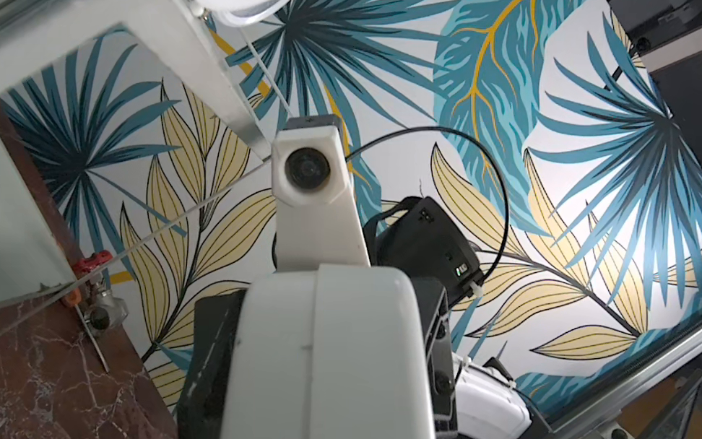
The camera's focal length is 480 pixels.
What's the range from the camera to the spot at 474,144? 81.2 cm
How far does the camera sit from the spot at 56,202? 77.0 cm
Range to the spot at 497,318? 83.1 cm
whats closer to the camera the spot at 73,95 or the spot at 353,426 the spot at 353,426
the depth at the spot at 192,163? 78.8 cm
